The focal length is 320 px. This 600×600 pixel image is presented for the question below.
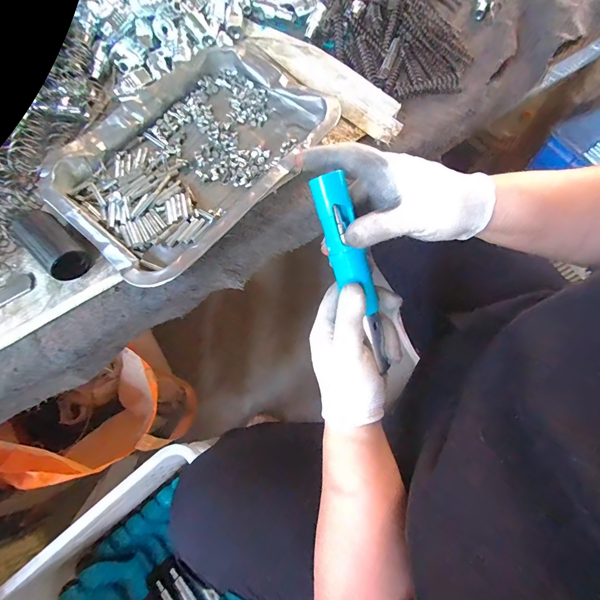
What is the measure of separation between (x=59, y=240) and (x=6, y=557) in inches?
29.40

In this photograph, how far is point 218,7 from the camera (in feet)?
1.30

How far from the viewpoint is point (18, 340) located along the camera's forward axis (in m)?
0.27

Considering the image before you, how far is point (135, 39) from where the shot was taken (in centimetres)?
37.6

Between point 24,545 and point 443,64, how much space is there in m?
1.10

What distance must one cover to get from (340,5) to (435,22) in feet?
0.38

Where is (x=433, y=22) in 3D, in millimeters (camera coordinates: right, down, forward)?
(160, -331, 382)

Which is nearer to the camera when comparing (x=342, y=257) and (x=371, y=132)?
(x=342, y=257)

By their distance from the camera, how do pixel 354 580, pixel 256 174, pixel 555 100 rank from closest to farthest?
pixel 354 580 → pixel 256 174 → pixel 555 100

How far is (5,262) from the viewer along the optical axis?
0.943ft

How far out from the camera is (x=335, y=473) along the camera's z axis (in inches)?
10.67

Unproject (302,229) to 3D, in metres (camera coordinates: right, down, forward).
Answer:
(0.003, -0.072, 0.325)

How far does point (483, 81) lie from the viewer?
0.35 meters

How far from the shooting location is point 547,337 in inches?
8.85

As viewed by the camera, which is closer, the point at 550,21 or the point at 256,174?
the point at 256,174

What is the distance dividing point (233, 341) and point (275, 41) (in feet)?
2.23

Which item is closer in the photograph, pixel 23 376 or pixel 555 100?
pixel 23 376

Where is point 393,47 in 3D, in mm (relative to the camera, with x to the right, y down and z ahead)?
(107, -290, 367)

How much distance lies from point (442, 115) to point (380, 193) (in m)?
0.17

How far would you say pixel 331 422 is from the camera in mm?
276

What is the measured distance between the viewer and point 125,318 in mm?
278

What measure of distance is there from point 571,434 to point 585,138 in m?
0.82

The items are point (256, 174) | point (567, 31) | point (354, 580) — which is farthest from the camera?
point (567, 31)
